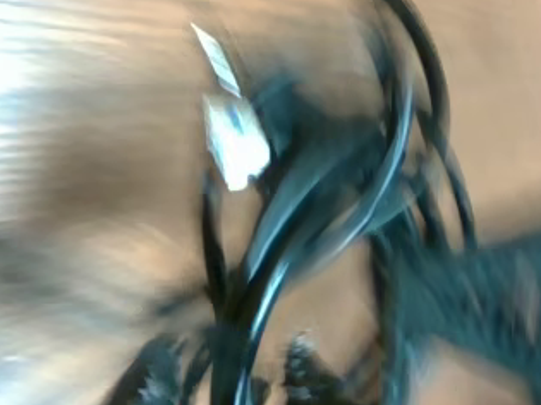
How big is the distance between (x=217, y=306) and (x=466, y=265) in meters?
0.118

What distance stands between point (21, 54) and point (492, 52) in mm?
354

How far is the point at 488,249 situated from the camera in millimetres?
164

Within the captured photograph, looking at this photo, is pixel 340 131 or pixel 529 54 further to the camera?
pixel 529 54

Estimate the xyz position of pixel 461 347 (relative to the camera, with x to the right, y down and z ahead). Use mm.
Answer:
(55, 42, 166)

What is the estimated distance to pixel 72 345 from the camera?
0.201 meters

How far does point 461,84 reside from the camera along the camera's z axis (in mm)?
391

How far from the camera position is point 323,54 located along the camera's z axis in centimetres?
28.8

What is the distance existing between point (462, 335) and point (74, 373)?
0.134 metres

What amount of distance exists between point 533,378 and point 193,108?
0.155 metres

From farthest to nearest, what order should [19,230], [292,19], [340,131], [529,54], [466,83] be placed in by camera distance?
[529,54] > [466,83] > [340,131] > [292,19] > [19,230]

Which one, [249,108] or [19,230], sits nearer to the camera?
[19,230]

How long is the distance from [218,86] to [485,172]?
260mm

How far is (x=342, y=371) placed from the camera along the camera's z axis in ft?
1.032

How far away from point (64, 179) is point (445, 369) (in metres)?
0.303

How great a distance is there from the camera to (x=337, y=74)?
0.297 meters

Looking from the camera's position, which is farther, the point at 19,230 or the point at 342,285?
the point at 342,285

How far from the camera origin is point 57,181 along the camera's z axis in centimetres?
19.2

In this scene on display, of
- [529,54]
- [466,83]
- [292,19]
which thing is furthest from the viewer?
[529,54]

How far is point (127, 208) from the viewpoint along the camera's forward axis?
21.3 cm

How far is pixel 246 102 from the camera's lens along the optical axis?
0.828 feet

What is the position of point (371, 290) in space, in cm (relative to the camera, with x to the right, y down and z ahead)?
(5.8, 5.1, 32.8)

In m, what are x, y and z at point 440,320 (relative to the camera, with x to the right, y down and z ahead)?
(0.049, 0.034, 0.167)
